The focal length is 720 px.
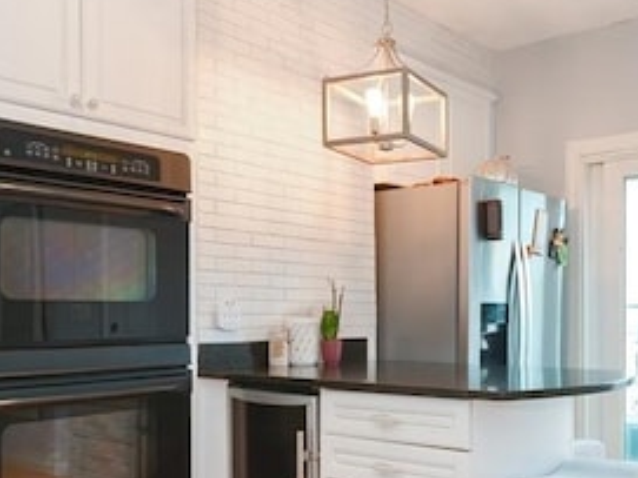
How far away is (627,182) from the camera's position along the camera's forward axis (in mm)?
3887

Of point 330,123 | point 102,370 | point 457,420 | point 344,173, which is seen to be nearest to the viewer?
point 457,420

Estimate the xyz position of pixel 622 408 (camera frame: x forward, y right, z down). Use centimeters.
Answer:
(375, 169, 95)

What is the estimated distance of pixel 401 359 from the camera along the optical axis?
356 centimetres

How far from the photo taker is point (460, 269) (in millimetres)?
3375

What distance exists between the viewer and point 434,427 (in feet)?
6.80

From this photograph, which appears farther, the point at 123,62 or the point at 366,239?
the point at 366,239

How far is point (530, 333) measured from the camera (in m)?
3.65

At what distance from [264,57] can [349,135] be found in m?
0.54

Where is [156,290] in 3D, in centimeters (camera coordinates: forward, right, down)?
(275, -55, 19)

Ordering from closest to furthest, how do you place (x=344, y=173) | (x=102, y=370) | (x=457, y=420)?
(x=457, y=420)
(x=102, y=370)
(x=344, y=173)

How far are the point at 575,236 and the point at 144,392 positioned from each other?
253cm

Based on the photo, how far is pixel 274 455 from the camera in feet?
8.52

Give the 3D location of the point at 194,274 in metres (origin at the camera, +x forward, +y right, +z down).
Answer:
(2.94, -0.45, 0.15)

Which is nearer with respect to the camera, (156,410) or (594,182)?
(156,410)

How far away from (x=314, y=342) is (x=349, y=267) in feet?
1.74

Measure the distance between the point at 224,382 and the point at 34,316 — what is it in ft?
2.29

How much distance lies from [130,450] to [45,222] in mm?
799

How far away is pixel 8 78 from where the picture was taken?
2516 millimetres

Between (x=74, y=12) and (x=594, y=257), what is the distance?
110 inches

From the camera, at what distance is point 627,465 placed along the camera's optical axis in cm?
220

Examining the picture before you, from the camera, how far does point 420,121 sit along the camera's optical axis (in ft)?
8.92

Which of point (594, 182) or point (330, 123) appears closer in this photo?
point (330, 123)
